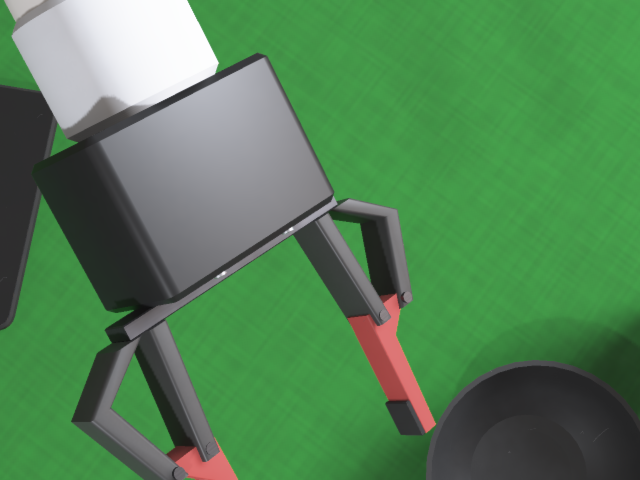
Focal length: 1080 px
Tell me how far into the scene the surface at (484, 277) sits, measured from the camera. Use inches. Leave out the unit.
25.7
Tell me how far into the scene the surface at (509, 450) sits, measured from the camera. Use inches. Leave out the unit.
24.8
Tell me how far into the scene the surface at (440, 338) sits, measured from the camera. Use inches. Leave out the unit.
25.4
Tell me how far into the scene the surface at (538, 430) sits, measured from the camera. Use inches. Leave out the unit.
24.9
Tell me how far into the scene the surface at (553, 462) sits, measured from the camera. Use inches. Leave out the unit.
24.8
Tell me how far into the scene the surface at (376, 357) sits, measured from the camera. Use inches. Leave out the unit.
17.4
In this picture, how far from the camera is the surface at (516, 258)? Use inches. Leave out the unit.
25.8
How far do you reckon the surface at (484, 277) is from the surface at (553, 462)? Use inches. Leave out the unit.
4.6
